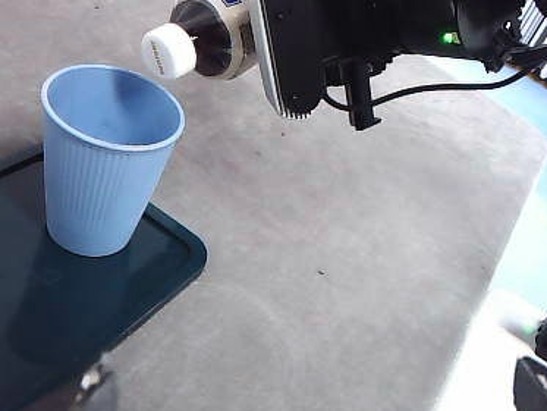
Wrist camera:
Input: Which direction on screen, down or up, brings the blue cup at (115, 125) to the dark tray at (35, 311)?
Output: Down.
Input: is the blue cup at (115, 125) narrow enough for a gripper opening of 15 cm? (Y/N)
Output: Y.
